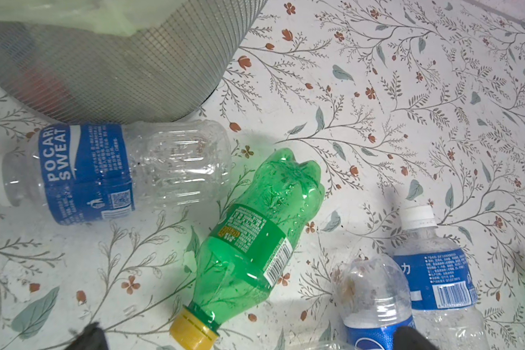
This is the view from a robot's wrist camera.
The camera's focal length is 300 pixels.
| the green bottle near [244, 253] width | 58 mm |
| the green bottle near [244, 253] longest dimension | 152 mm |
